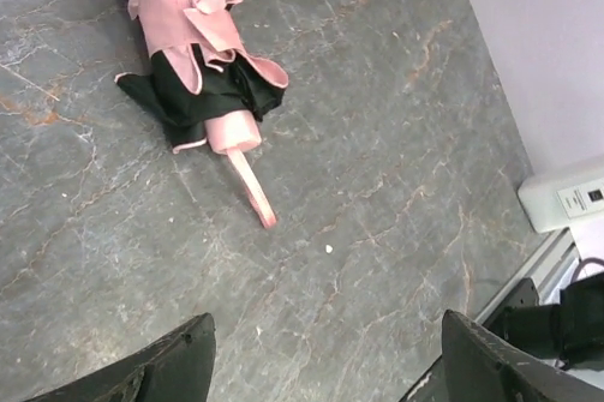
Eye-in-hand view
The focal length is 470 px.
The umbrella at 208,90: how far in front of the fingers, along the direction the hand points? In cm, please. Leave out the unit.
17.8

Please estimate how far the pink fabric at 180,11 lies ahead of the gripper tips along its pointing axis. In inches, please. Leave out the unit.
8.3

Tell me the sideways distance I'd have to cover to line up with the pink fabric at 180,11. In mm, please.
left 88

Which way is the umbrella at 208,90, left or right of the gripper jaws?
left

